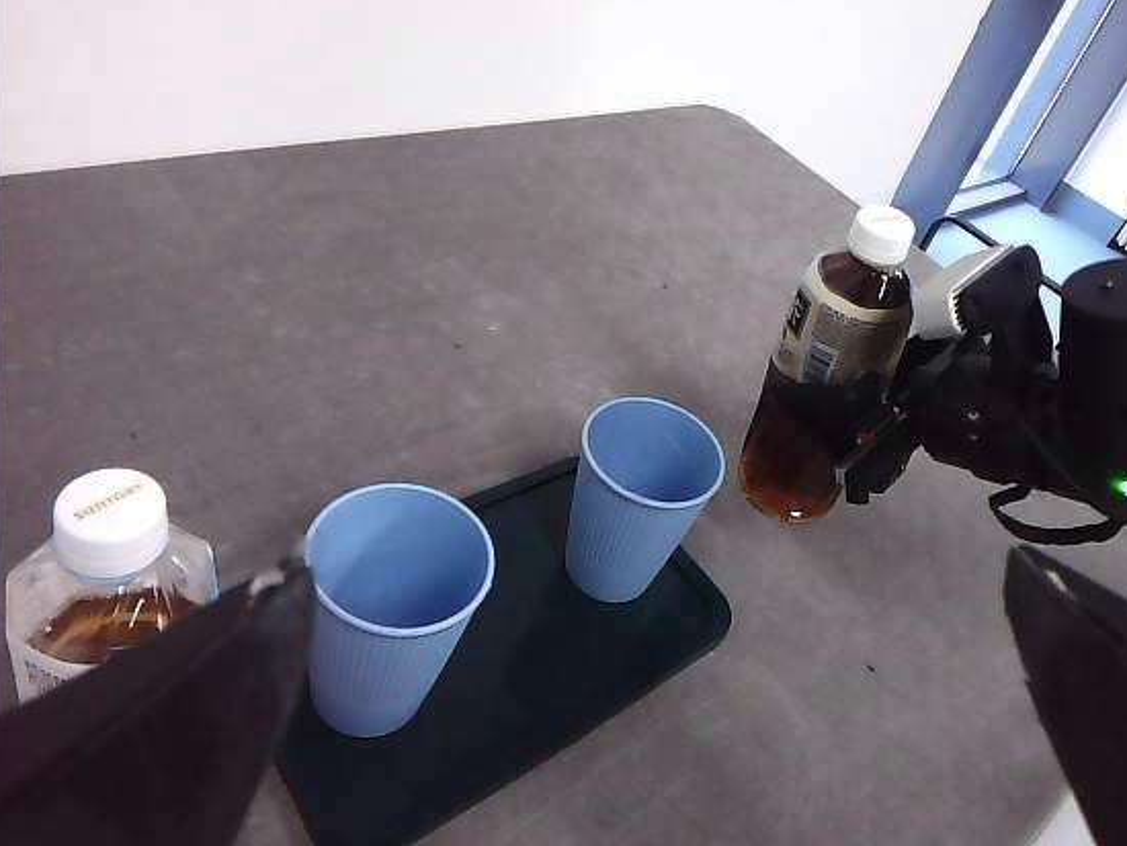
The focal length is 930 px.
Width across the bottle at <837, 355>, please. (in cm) 6.6 centimeters
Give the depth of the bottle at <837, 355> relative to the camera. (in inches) 20.7 inches
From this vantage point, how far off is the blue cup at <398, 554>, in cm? 46.3 centimeters
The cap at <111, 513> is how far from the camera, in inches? 11.0 inches
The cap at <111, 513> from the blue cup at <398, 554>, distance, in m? 0.194 meters
